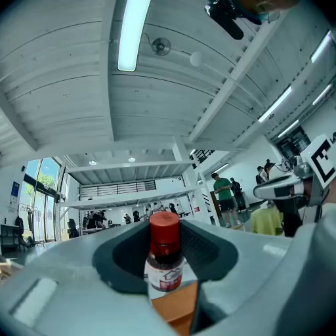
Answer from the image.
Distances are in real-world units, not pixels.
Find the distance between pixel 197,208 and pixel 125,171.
1.2 meters
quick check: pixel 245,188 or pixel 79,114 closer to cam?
pixel 79,114
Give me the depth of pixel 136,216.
2.6 meters
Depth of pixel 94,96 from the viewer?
1.1 meters
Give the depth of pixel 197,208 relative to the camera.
1.5 meters
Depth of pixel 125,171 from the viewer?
1.3 meters
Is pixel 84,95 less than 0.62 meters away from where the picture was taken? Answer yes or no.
no
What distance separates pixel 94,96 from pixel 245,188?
5.6 meters
